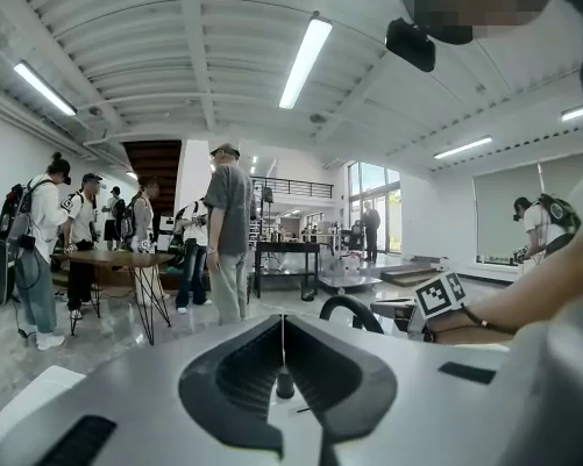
- camera range to the surface at 425,246: 14.5 ft.
- the surface at 132,135 vs the surface at 133,325 nearer camera: The surface at 133,325.
- depth to the surface at 298,90: 5.2 ft.
- closest between the surface at 390,235 and the surface at 227,171: The surface at 227,171.
- lens-to-surface at 343,188 distance: 18.1 ft.
- the surface at 227,171 ↔ the surface at 343,188 distance: 16.4 ft.
